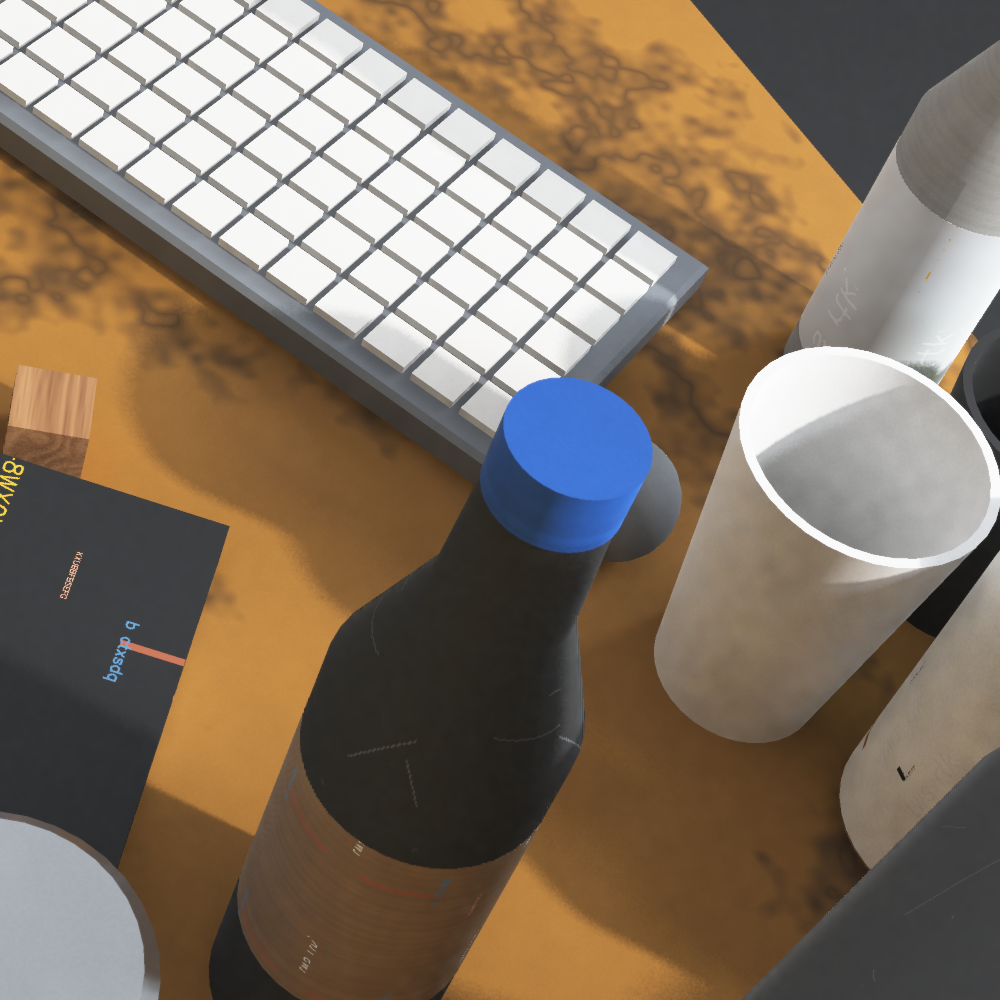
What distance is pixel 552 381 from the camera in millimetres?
475

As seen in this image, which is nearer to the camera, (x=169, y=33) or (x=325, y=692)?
(x=325, y=692)

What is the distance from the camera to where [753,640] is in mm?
684

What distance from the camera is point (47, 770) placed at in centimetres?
63.7

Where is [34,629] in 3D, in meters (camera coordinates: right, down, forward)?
(-0.126, 0.035, 0.662)

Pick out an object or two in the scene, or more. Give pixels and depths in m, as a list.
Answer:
- cup (795, 586): 0.657 m
- bottle (438, 725): 0.509 m

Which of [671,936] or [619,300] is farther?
[619,300]

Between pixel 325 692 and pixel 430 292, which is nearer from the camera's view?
pixel 325 692

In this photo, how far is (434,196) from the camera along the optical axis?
813mm

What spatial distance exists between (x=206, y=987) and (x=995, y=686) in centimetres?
22.0

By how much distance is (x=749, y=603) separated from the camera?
674 mm

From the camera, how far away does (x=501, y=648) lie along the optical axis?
496mm

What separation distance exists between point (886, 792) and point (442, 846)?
201mm

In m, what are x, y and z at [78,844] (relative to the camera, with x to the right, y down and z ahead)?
(-0.090, 0.074, 0.524)

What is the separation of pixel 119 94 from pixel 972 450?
305 millimetres

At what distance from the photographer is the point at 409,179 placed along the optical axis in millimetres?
810

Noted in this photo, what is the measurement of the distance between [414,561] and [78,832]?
151mm

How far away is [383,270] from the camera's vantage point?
781 millimetres
